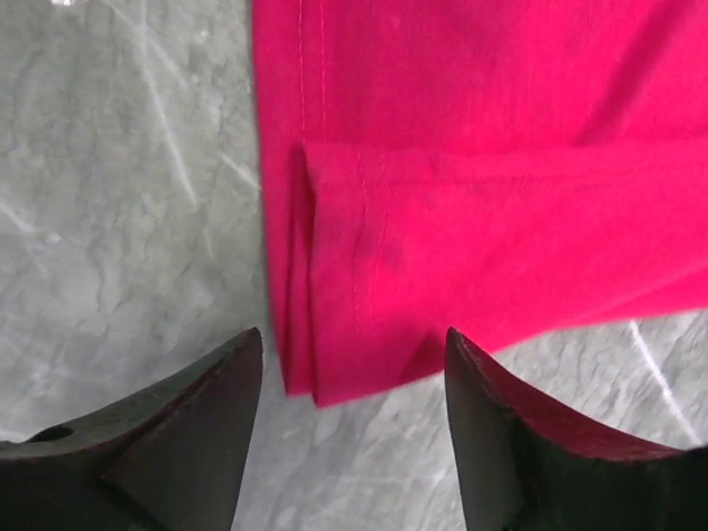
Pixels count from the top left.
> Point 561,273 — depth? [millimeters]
178 millimeters.
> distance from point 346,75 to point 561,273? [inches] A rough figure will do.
4 inches.
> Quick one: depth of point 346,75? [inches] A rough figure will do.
5 inches.
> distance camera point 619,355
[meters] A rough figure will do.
0.20 meters.
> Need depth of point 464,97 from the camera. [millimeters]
147 millimeters.
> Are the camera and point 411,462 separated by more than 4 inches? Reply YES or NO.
YES.
